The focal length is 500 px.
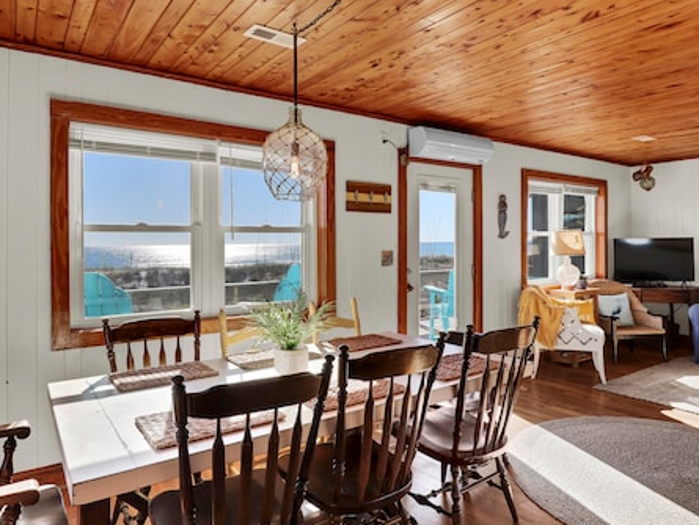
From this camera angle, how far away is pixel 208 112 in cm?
337

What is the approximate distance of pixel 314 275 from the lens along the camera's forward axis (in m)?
3.92

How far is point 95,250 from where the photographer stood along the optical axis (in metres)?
3.06

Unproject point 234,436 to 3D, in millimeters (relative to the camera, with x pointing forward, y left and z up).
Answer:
(1625, 369, -554)

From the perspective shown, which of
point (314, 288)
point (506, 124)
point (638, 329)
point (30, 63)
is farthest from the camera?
point (638, 329)

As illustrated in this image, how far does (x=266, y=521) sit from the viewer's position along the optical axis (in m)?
1.48

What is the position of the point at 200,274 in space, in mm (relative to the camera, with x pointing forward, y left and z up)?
(3407, 1020, -76)

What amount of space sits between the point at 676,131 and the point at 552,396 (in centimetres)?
288

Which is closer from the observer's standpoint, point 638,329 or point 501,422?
point 501,422

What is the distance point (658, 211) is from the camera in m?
6.69

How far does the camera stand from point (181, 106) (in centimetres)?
325

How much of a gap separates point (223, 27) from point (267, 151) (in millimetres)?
721

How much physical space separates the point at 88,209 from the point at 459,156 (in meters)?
3.18

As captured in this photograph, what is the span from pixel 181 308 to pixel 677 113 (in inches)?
169

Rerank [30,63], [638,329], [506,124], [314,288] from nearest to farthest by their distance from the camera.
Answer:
[30,63] < [314,288] < [506,124] < [638,329]

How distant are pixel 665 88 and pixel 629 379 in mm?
2678

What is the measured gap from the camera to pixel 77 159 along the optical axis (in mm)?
2938

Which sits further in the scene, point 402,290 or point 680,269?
point 680,269

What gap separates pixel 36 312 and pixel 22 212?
56cm

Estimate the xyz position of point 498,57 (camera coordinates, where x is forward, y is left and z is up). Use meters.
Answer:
(2.93, -0.88, 1.22)

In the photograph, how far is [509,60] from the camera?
2.98 m

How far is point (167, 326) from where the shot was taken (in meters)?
2.67

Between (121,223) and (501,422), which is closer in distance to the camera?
(501,422)
